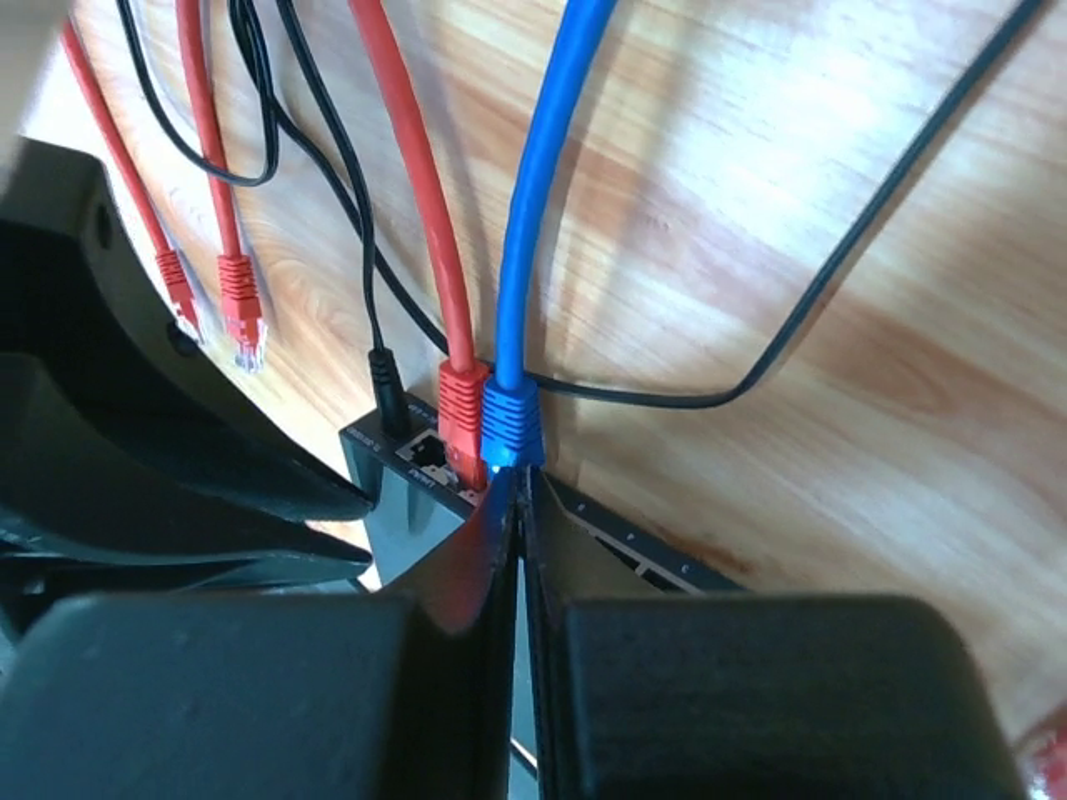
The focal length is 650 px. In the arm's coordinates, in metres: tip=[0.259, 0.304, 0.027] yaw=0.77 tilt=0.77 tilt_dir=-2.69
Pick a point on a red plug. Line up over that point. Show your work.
Red plug: at (460, 387)
Going straight down, the gripper lands at: (557, 457)
Offset right in the picture ≈ -0.019 m
Offset up in the picture ≈ 0.017 m
Picture right, in the arm's axes = (cos(yaw), sin(yaw)) = (cos(0.77), sin(0.77)) = (0.718, 0.696)
Picture up, in the arm's axes = (-sin(yaw), cos(yaw)) = (-0.696, 0.718)
Move = offset right × picture right + offset up × picture up = -0.019 × (0.718, 0.696) + 0.017 × (-0.696, 0.718) = (-0.025, -0.001) m
Target = tip + move = (0.259, 0.304) + (-0.025, -0.001) = (0.234, 0.303) m
Length of the move = √((-0.025)² + (-0.001)²) = 0.025 m
Lined up already (within 0.02 m)? 0.025 ≥ 0.02, so no
